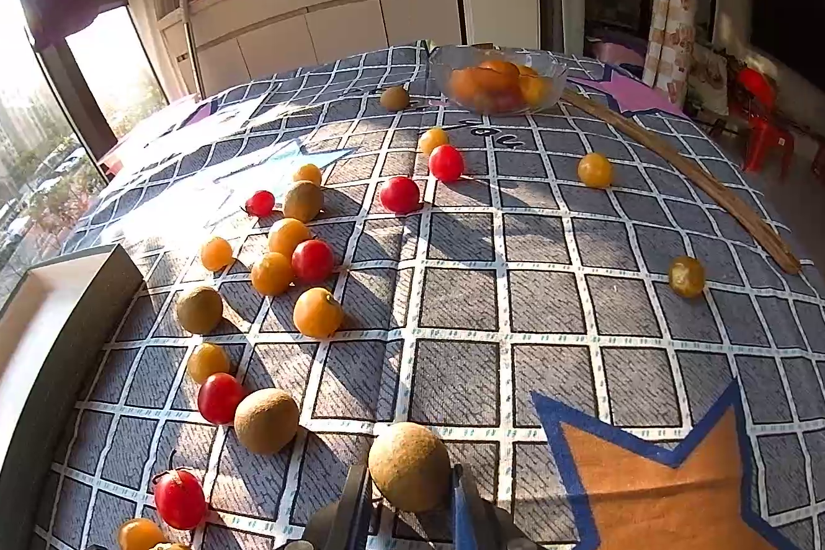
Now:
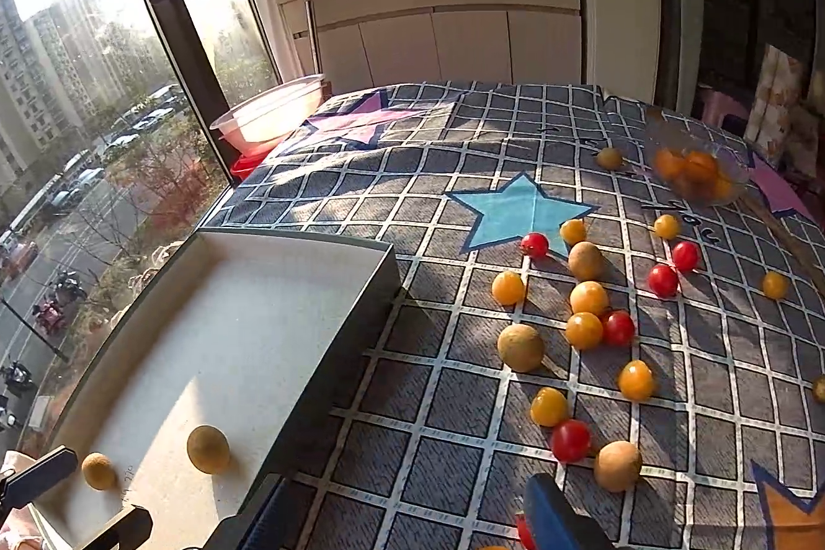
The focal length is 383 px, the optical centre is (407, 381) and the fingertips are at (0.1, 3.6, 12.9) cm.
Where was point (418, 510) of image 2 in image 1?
[110, 486]
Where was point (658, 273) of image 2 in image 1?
[391, 187]
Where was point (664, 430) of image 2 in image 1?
[361, 369]
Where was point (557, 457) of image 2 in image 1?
[210, 420]
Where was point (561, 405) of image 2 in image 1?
[215, 360]
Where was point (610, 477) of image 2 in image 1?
[245, 436]
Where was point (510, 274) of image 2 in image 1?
[218, 238]
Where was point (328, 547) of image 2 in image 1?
[63, 525]
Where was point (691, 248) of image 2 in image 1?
[455, 153]
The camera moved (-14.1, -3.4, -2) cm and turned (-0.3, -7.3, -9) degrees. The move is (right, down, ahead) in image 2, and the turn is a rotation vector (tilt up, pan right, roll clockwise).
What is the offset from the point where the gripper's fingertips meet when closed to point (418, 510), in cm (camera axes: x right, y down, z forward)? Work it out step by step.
In image 1: (110, 486)
Lens distortion: too large to triangulate
Depth ~ 18.1 cm
Right of the camera ~ 0.6 cm
Down from the camera ~ 6.3 cm
Offset = (right, down, depth) - fingertips = (0.6, 6.3, 18.1) - (0.1, 3.6, 12.9) = (0.5, 2.7, 5.2) cm
Between the fingers? no
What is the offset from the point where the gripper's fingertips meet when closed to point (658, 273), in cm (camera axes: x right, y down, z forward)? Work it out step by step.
In image 1: (391, 187)
Lens distortion: too large to triangulate
Depth ~ 21.2 cm
Right of the camera ~ 17.2 cm
Down from the camera ~ -7.4 cm
Offset = (right, down, depth) - fingertips = (17.2, -7.4, 21.2) - (0.1, 3.6, 12.9) = (17.1, -11.0, 8.3) cm
Between the fingers? no
